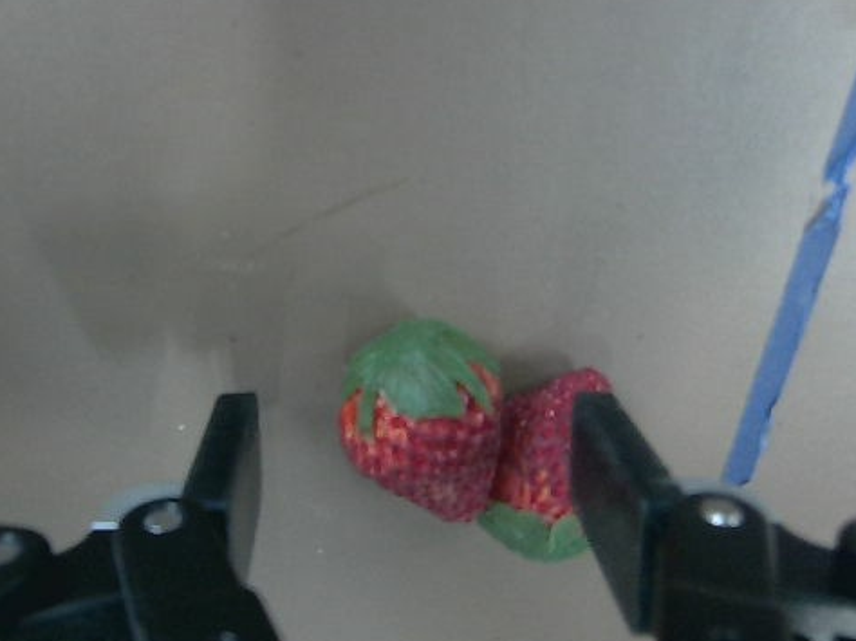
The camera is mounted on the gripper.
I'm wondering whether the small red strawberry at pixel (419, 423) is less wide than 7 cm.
yes
